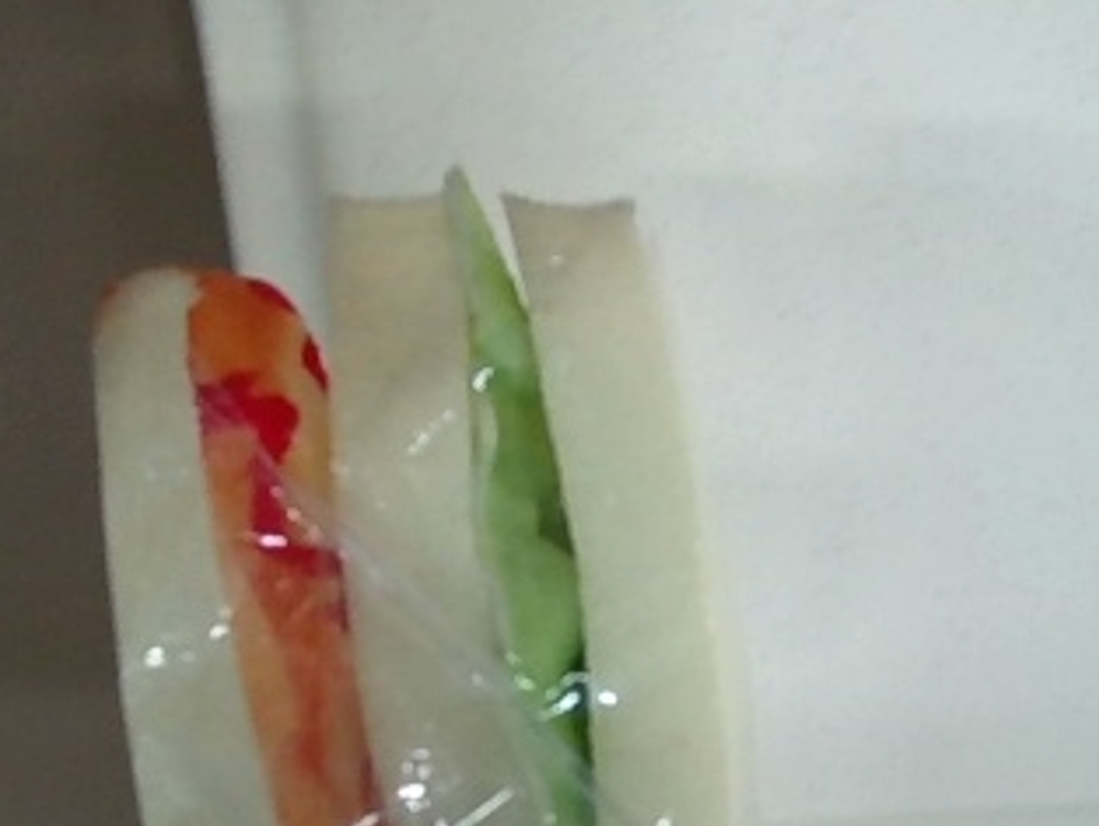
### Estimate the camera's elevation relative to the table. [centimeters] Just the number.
20.8

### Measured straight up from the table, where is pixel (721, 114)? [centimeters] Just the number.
0.0

